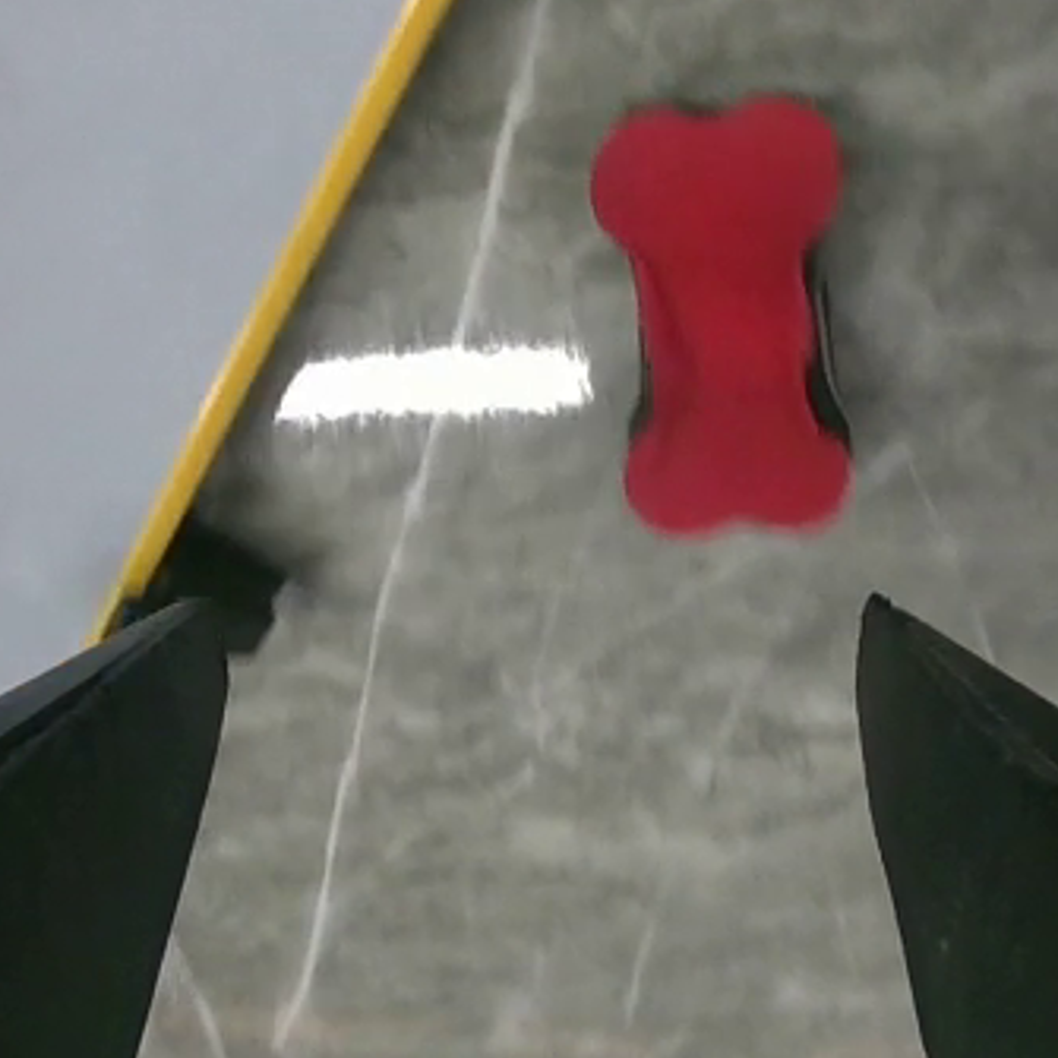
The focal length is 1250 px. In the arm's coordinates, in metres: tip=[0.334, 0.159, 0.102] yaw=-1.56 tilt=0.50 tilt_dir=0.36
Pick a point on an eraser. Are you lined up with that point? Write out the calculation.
Eraser: at (731, 326)
Where the gripper would land: (628, 422)
Offset right in the picture ≈ 0.016 m
Offset up in the picture ≈ 0.020 m
Picture right, in the arm's axes = (cos(yaw), sin(yaw)) = (cos(-1.56), sin(-1.56)) = (0.011, -1.000)
Picture up, in the arm's axes = (-sin(yaw), cos(yaw)) = (1.000, 0.011)
Move = offset right * picture right + offset up * picture up = 0.016 * (0.011, -1.000) + 0.020 * (1.000, 0.011) = (0.020, -0.016) m
Target = tip + move = (0.334, 0.159) + (0.020, -0.016) = (0.354, 0.143) m
Length of the move = sqrt(0.020^2 + (-0.016)^2) = 0.026 m
Lined up (within 0.02 m)? 0.026 >= 0.02, so no
